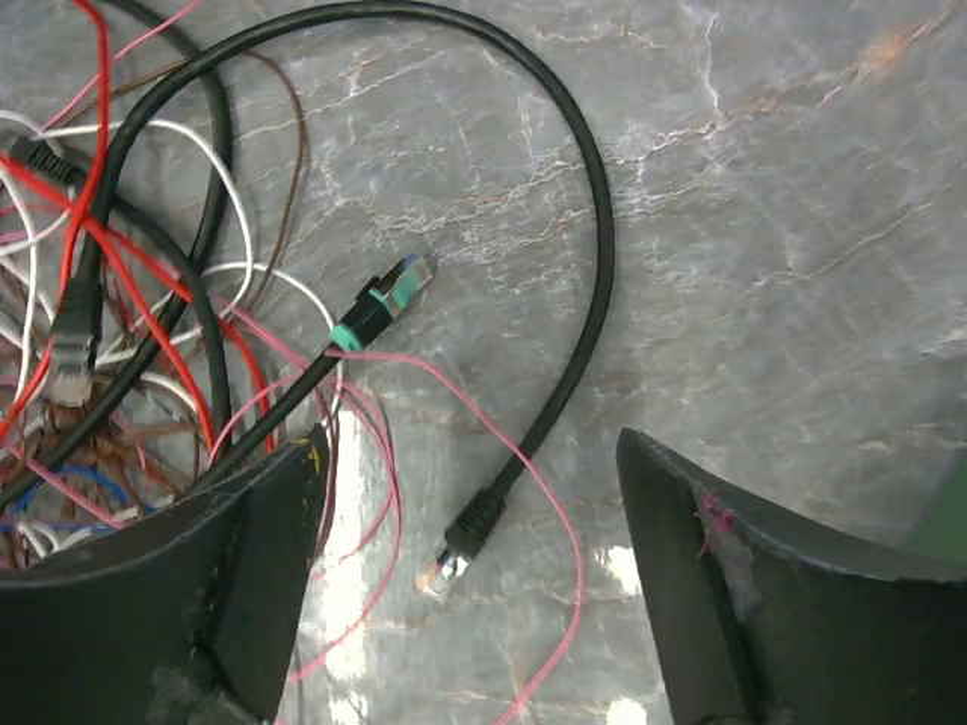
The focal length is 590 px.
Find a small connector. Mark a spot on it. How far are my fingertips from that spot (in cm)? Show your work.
Where the fingertips would meet: pixel (473, 446), depth ≈ 14.9 cm
Small connector: pixel (387, 295), depth ≈ 20.6 cm
Ahead = object depth − fingertip depth = 20.6 − 14.9 = 5.7 cm
Right of the fingertips ≈ -3.0 cm
Down from the fingertips ≈ -4.5 cm
Distance = √(ahead² + right² + down²) = √(5.7² + (-3.0)² + (-4.5)²) = 7.9 cm
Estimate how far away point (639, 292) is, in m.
0.21
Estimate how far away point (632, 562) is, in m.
0.21
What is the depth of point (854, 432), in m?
0.20
